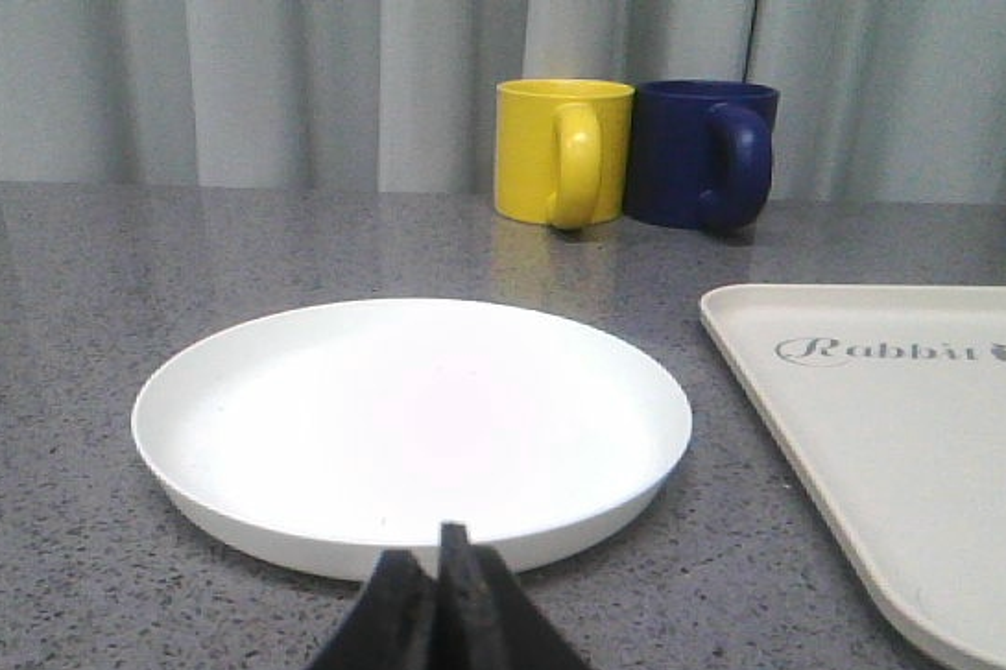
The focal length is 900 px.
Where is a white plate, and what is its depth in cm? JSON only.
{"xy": [318, 434], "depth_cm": 32.2}
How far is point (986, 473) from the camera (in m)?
0.29
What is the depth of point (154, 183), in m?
0.70
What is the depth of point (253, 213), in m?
0.61
